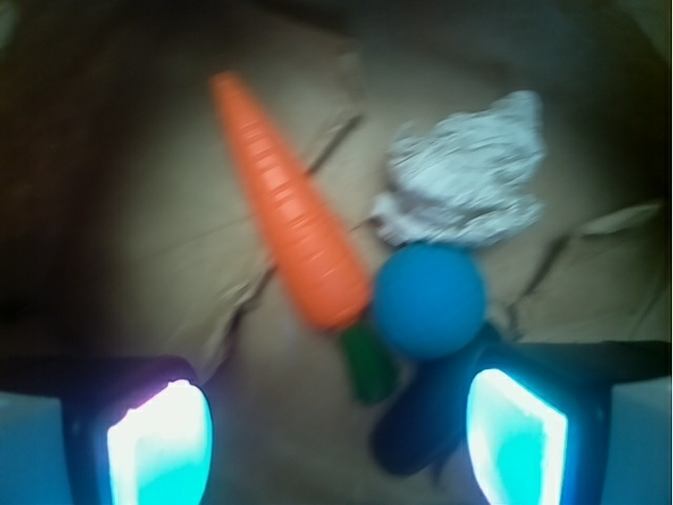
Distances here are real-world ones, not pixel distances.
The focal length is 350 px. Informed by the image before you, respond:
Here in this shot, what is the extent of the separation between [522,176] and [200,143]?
116 millimetres

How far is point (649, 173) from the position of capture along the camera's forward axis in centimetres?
11.9

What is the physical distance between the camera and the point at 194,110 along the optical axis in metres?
0.136

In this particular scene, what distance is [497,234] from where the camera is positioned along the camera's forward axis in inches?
4.09

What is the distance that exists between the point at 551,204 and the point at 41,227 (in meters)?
0.205

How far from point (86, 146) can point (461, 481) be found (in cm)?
20.2

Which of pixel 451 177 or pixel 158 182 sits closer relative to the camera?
pixel 451 177

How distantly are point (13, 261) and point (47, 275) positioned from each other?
1.8 centimetres

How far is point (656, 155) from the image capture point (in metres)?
0.117

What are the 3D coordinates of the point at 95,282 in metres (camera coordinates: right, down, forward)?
(-0.094, 0.010, 0.141)

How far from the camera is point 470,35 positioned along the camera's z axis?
11.8 centimetres

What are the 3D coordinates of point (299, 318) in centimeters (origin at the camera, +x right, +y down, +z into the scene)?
(-0.8, 2.3, 13.4)

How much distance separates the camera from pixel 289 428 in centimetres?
13.5

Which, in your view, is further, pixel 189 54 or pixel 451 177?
pixel 189 54

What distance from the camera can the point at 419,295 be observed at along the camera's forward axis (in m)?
0.109

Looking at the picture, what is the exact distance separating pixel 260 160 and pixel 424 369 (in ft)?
0.310

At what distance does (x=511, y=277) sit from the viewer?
128 millimetres

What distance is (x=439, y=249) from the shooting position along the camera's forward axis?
0.110 m

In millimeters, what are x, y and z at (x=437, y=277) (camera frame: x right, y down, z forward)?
(37, 6, 108)
